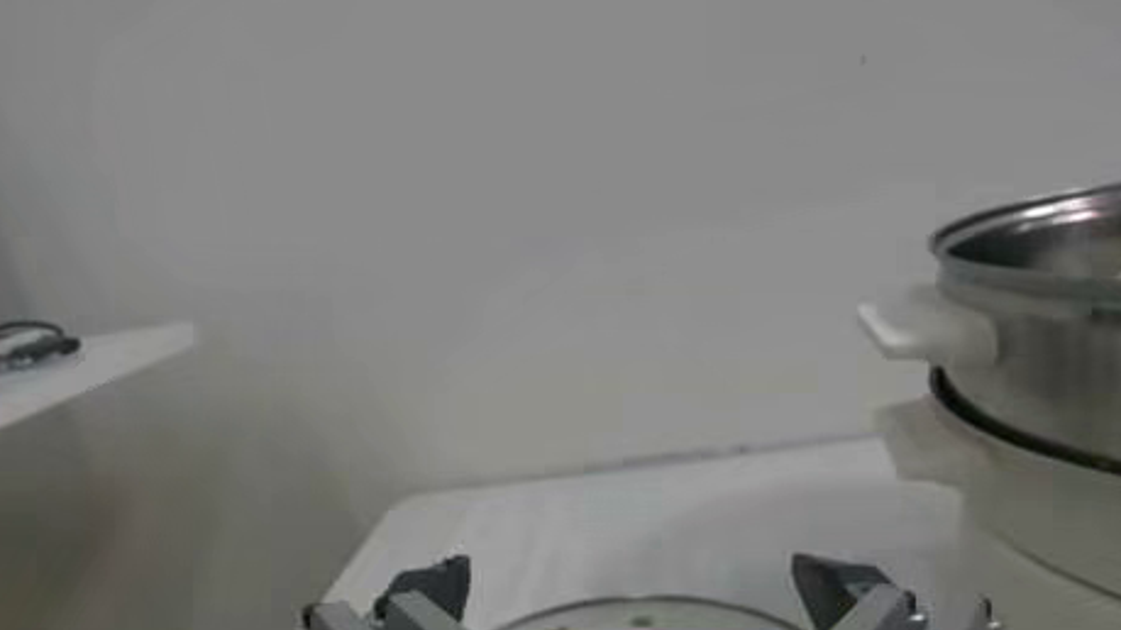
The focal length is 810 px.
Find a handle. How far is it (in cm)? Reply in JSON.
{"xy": [921, 328], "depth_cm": 34.1}
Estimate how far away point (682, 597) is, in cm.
52.9
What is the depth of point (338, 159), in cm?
70.6
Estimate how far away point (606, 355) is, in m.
0.737
